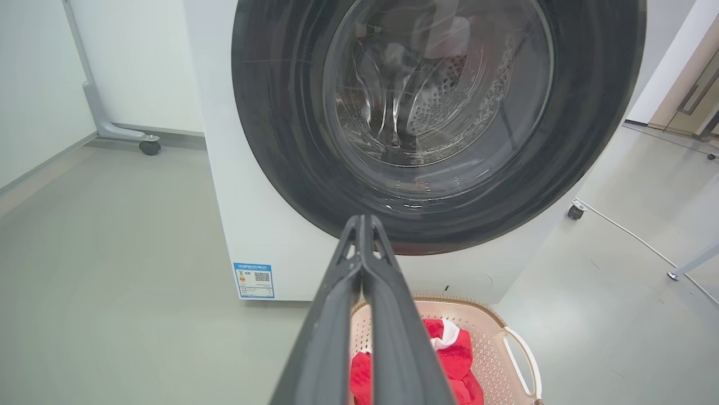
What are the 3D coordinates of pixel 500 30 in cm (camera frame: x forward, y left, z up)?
(34.2, -17.8, 23.4)

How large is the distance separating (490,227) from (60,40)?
1.229m

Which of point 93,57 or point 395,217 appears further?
point 93,57

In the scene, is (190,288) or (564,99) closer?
(564,99)

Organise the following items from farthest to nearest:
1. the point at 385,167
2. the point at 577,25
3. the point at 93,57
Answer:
the point at 93,57
the point at 385,167
the point at 577,25

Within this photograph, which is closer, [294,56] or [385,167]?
[294,56]

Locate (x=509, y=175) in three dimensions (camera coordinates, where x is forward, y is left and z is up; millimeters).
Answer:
(426, -233, 60)

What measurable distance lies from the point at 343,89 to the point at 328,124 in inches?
1.98

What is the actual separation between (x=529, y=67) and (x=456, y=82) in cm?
9.3

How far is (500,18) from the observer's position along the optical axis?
330 millimetres

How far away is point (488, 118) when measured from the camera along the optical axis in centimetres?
42.2

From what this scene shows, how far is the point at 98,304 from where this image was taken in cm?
52.1

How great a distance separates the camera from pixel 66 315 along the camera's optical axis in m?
0.489

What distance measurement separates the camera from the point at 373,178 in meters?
0.448

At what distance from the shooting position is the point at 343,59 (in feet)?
1.169

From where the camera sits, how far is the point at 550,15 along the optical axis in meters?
0.308

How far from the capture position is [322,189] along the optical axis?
429 mm

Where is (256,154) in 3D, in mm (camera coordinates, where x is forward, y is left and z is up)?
(380, 142, 83)

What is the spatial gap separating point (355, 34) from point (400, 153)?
184 mm

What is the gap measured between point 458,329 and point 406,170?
30.7cm

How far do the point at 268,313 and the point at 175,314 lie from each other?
0.594ft

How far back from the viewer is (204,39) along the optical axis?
309 mm

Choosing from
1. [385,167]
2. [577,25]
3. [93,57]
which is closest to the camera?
[577,25]
